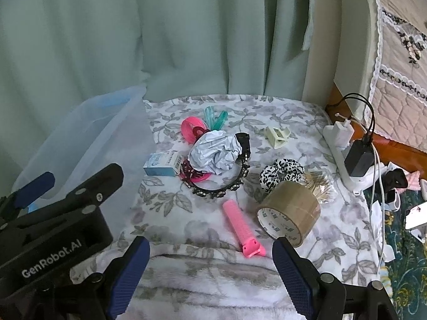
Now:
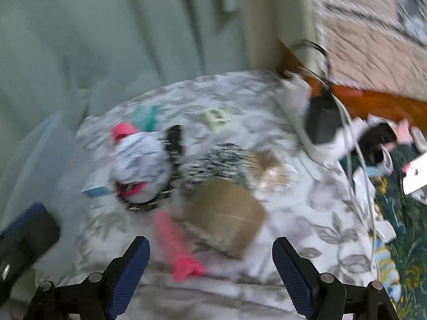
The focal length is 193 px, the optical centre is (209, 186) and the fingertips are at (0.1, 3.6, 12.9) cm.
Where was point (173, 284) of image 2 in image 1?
[240, 260]
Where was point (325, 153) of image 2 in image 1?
[356, 184]
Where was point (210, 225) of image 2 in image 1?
[291, 213]
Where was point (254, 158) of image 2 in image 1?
[307, 175]
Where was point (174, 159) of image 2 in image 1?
[245, 160]
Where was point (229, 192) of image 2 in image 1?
[303, 193]
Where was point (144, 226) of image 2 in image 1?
[210, 210]
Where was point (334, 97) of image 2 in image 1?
[373, 145]
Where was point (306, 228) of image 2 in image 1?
[337, 234]
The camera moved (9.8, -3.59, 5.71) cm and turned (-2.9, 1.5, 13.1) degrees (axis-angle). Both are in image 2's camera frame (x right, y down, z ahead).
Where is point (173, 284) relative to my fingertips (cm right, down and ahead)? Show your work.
Match in image 1: (240, 260)
Lens distortion: too large to triangulate
Estimated depth ~ 19.6 cm
Right of the camera ~ -4.0 cm
Down from the camera ~ 11.1 cm
From the fingertips = (right, down, depth) - fingertips = (-4.0, 11.1, 19.6) - (0.1, 3.6, 12.9) = (-4.1, 7.5, 6.7) cm
Would closing now pinch that exact spot? no
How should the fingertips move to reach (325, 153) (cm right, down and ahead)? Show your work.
Match in image 1: (356, 184)
Lens distortion: too large to triangulate
Estimated depth ~ 24.3 cm
Right of the camera ~ 17.0 cm
Down from the camera ~ -4.8 cm
From the fingertips = (right, down, depth) - fingertips = (17.0, -4.8, 24.3) - (0.1, 3.6, 12.9) = (16.9, -8.4, 11.4) cm
Would closing now pinch that exact spot? no
